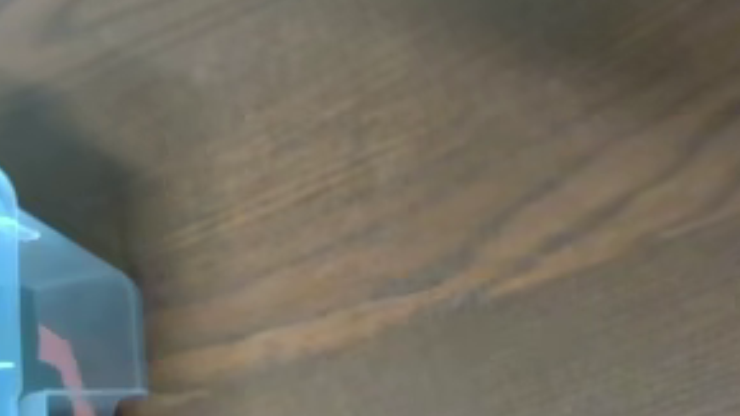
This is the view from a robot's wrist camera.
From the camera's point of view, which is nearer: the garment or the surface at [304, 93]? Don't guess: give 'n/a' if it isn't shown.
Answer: n/a
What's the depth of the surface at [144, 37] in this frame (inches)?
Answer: 18.6
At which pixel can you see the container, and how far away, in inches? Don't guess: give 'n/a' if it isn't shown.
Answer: [11, 276], 11.9 in
